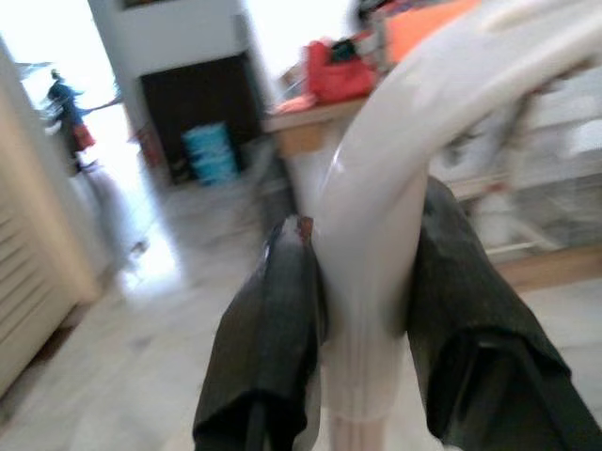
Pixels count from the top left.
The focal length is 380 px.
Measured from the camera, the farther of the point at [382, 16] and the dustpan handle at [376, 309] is the point at [382, 16].
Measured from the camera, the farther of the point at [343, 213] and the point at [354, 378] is the point at [354, 378].
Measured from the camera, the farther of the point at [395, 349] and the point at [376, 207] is the point at [395, 349].
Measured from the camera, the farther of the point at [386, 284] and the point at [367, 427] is the point at [367, 427].
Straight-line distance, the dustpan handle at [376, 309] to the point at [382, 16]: 1158 millimetres.
